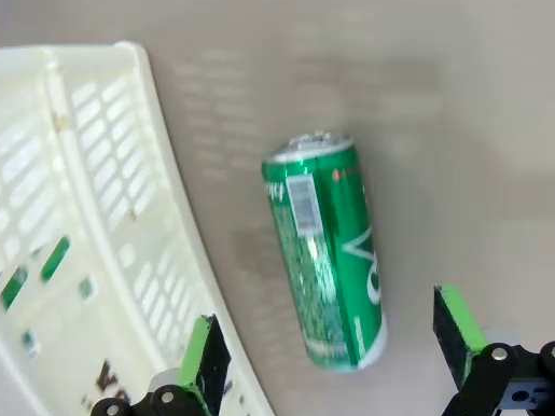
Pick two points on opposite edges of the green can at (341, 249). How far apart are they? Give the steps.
Physical size ≈ 4.7 cm
Edges: (284, 263), (373, 242)
Size in pixels = sqrt((373 - 284)^2 + (263 - 242)^2) = 91 px
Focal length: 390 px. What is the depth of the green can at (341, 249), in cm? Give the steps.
Depth = focal length * physical size / size in pixels = 390 * 4.7 / 91 = 20.1 cm
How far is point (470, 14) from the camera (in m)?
0.185
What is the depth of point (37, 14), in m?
0.217
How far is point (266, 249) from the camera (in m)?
0.248
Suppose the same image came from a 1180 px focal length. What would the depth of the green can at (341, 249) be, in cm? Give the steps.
Depth = focal length * physical size / size in pixels = 1180 * 4.7 / 91 = 60.9 cm
